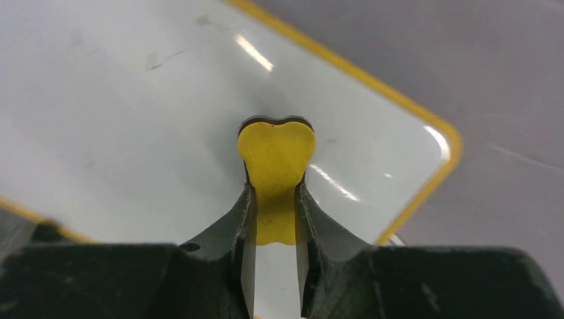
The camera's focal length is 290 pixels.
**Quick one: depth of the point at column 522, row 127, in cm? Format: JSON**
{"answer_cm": 16.7}

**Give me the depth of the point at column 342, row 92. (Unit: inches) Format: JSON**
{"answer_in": 6.3}

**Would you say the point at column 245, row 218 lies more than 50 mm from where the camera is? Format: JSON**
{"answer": true}

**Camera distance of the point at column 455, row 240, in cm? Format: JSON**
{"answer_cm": 25.1}

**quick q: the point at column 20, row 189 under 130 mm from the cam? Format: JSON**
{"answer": false}

